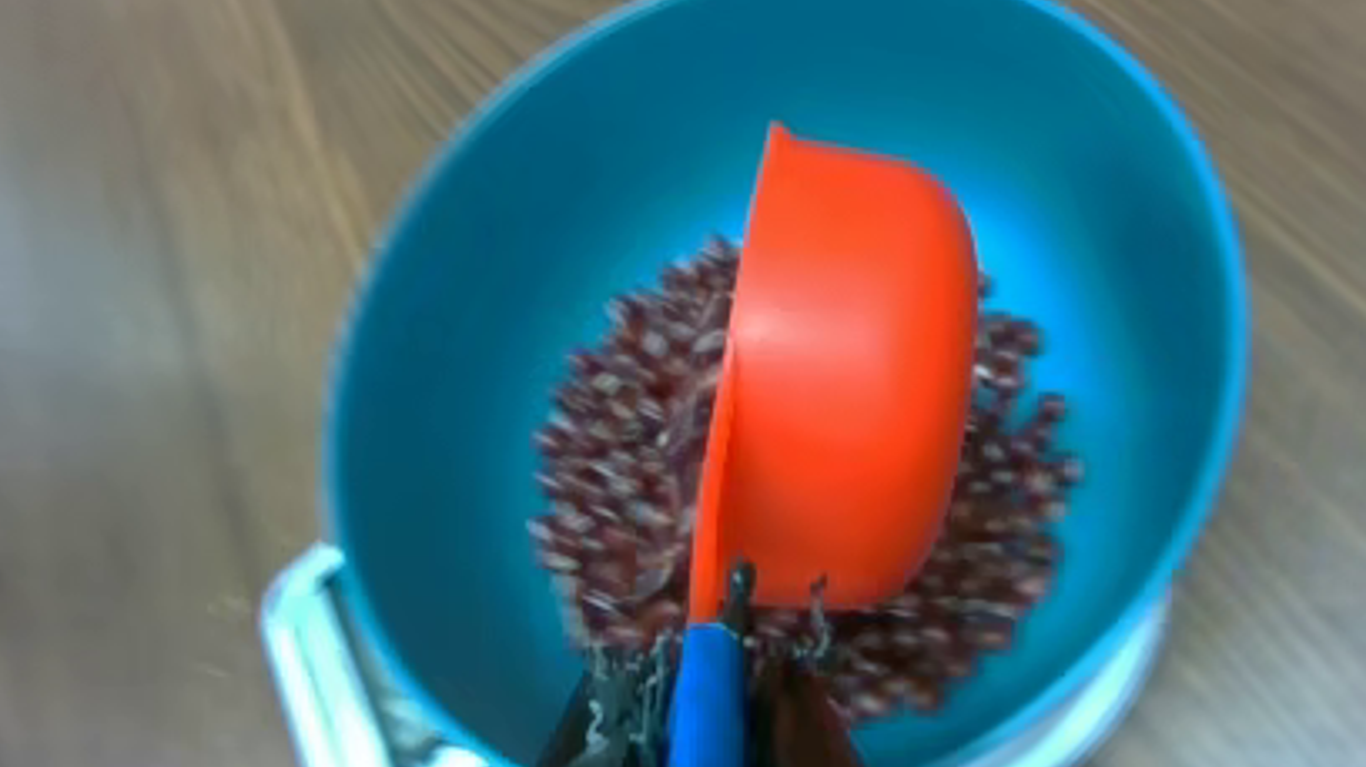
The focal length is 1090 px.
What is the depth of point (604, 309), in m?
0.271
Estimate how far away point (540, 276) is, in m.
0.260
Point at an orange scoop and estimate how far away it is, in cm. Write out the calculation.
Pixel: (835, 433)
Endpoints: (806, 603), (884, 158)
Apparent size = √((884 - 806)² + (603 - 158)²) = 452 px
Real size ≈ 5.5 cm
Depth = focal length × real size / apparent size = 1090 × 5.5 / 452 = 13.3 cm
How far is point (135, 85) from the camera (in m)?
0.469
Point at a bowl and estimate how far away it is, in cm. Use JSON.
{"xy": [912, 61], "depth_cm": 23.5}
